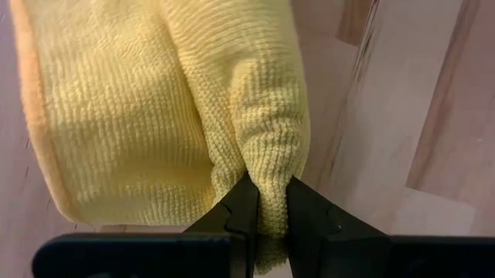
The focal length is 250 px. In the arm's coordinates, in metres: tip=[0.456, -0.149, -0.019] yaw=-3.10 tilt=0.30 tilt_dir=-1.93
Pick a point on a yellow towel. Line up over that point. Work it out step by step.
Yellow towel: at (164, 93)
Spot straight below the gripper: (272, 184)
Error right in the image ~ -0.041 m
Error up in the image ~ 0.038 m
Image right, in the arm's axes = (cos(yaw), sin(yaw)) = (cos(-3.10), sin(-3.10)) = (-0.999, -0.042)
Image up, in the arm's axes = (-sin(yaw), cos(yaw)) = (0.042, -0.999)
Move = error right * image right + error up * image up = -0.041 * (-0.999, -0.042) + 0.038 * (0.042, -0.999) = (0.043, -0.036) m
Goal = tip + move = (0.456, -0.149) + (0.043, -0.036) = (0.499, -0.185) m
Length of the move = sqrt(0.043**2 + (-0.036)**2) = 0.056 m
Lined up before the move (within 0.02 m)? 0.056 >= 0.02, so no
